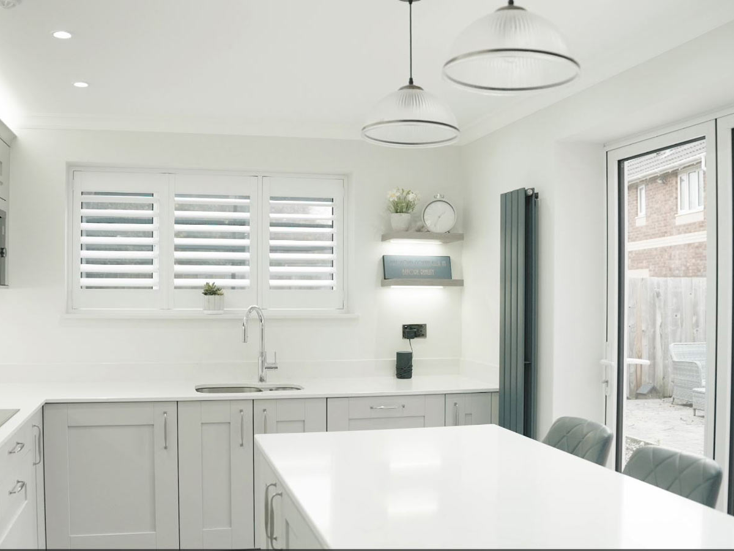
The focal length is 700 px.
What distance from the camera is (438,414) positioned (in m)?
3.83

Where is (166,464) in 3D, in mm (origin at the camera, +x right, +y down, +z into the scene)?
(-1005, 944, 3486)

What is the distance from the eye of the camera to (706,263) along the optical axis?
9.47 feet

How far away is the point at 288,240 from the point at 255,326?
22.6 inches

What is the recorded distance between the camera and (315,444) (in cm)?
236

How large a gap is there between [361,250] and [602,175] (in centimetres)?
150

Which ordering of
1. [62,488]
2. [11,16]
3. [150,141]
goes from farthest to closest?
[150,141]
[62,488]
[11,16]

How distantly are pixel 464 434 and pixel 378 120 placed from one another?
1177mm

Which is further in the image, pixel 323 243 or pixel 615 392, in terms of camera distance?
pixel 323 243

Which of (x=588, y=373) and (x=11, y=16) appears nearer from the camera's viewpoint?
(x=11, y=16)

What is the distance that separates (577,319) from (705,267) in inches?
29.9

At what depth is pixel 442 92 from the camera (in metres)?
3.56

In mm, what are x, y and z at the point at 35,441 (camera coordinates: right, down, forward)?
(-1528, 766, 3209)

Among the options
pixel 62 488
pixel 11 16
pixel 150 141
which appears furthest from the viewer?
pixel 150 141

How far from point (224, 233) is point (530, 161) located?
6.07 feet

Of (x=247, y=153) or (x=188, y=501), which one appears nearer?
(x=188, y=501)

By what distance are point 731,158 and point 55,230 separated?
3412 mm

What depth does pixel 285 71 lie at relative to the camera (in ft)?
10.6

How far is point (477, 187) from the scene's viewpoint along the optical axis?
4.30 metres

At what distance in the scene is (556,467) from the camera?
2063 mm

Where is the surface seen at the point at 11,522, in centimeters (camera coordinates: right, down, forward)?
(-62, 43, 121)

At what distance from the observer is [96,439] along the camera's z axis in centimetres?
342

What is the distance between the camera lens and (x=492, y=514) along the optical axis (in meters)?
1.59
